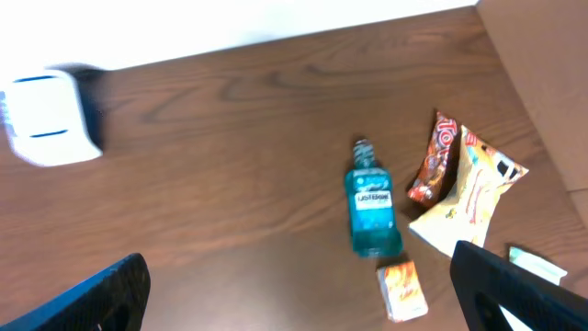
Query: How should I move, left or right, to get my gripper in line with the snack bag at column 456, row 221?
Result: right
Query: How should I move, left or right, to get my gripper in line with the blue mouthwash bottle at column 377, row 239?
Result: right
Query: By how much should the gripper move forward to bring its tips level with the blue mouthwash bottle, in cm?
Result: 29.7cm
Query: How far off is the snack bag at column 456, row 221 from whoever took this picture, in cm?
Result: 43.6cm
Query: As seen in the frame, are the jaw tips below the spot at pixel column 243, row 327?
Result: no
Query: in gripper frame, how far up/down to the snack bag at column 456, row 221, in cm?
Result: 18.6cm down
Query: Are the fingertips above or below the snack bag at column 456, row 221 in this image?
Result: below
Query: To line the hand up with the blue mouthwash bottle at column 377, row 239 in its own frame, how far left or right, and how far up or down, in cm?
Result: 13.0cm right / 22.4cm down
